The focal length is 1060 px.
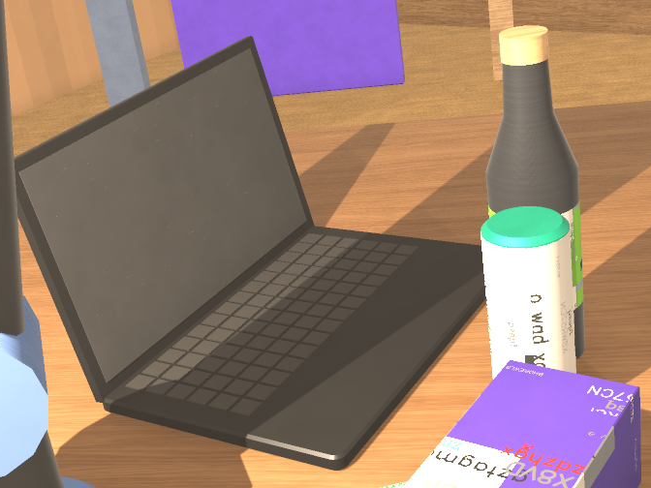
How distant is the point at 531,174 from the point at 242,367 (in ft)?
0.824

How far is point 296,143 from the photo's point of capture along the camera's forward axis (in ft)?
4.039

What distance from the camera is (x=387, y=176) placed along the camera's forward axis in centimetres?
110.1

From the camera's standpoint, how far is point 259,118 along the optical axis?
928 millimetres

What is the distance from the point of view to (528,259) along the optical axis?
0.630 m

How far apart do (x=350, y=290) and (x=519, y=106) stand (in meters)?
0.242

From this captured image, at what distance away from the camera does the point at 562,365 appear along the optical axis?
26.22 inches

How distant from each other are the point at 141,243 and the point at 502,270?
29.4cm

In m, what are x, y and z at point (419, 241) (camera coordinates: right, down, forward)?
(0.082, -0.002, 0.924)

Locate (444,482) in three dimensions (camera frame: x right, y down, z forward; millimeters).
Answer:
(60, 121, 542)

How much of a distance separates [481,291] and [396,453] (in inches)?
7.75

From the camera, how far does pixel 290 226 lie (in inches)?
37.63

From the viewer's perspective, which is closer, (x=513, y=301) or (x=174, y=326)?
(x=513, y=301)

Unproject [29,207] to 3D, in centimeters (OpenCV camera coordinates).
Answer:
(-20.2, -2.5, 71.7)

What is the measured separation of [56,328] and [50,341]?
0.021 meters

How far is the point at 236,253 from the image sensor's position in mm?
893

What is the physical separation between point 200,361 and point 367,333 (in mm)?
127

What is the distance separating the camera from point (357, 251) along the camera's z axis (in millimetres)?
922

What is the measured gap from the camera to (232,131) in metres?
0.897
